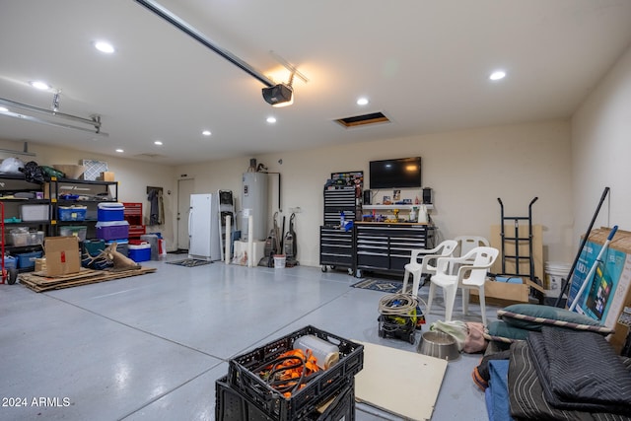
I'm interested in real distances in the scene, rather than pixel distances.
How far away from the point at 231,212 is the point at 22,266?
12.5 feet

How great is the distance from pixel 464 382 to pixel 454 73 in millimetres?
2655

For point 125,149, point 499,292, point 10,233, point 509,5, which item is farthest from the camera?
point 125,149

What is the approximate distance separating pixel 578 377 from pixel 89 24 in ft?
11.7

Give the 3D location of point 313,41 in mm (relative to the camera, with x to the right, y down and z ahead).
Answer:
(-20, -1341, 2309)

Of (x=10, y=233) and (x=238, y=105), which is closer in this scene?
(x=238, y=105)

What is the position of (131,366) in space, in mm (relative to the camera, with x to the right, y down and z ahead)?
(-1344, 1139, 2121)

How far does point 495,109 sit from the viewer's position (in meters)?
3.79

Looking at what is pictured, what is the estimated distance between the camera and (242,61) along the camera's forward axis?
2.46 meters

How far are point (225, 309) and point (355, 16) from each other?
10.3 feet

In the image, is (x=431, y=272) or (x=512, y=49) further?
(x=431, y=272)

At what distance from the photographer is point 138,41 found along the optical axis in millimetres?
2326

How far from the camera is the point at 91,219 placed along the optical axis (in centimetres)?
613

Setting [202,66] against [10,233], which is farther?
[10,233]

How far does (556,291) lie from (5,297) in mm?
7190

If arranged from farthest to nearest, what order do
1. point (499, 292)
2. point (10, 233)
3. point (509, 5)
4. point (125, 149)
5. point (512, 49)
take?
point (125, 149) > point (10, 233) > point (499, 292) > point (512, 49) > point (509, 5)

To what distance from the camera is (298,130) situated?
4840 millimetres

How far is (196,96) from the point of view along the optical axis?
11.2ft

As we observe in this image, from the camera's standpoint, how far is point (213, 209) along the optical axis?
677 centimetres

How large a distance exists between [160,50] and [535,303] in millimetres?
4845

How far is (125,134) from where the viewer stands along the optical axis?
5.12 metres

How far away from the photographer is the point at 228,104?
12.0 ft

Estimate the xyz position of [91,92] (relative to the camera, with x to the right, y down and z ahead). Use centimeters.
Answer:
(-256, -135, 331)
